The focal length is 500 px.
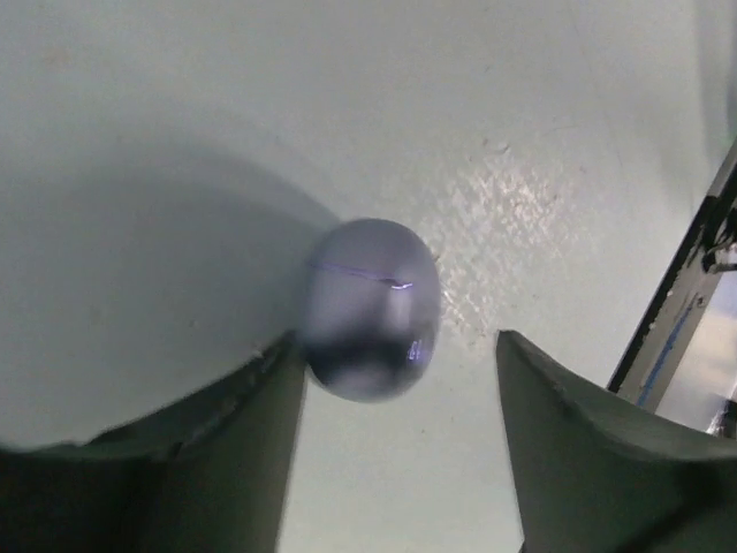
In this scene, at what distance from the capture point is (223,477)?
0.271 feet

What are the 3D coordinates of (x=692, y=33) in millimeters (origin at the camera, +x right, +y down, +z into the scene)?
(196, -147, 283)

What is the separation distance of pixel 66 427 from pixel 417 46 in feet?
0.462

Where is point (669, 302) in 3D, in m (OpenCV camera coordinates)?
(0.251, 0.022, 0.393)

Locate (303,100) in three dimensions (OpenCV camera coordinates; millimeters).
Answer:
(-17, -47, 134)

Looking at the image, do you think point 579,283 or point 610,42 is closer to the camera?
point 610,42

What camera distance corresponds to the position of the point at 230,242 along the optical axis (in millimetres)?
133

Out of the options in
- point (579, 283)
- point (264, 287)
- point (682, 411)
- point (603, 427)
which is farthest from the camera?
point (682, 411)

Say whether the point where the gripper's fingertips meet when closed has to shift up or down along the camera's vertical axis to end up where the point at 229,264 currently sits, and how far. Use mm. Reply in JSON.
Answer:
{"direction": "up", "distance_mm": 22}

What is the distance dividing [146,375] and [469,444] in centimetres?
17.0

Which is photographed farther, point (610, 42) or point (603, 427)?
point (610, 42)

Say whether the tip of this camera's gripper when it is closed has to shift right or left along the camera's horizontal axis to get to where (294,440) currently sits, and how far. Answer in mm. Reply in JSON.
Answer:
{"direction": "left", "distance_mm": 30}

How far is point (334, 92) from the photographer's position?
0.139 metres

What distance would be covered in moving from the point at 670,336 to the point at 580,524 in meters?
0.420

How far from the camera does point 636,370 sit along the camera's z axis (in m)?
0.386

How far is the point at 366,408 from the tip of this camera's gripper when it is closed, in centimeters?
5.1

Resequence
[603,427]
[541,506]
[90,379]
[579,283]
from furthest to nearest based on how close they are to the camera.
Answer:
[579,283] > [90,379] > [541,506] > [603,427]

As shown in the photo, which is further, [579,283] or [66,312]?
[579,283]

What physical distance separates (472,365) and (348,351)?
0.111 meters

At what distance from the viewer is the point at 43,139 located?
10.1 centimetres

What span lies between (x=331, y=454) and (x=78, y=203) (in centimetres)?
11.9

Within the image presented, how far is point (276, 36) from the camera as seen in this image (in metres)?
0.124

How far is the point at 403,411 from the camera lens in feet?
0.667

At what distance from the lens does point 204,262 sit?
130 mm

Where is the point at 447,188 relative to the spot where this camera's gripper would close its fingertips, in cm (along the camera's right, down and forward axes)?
(1.9, -5.2, 3.2)

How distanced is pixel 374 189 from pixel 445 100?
41mm

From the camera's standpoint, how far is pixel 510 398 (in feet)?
0.395
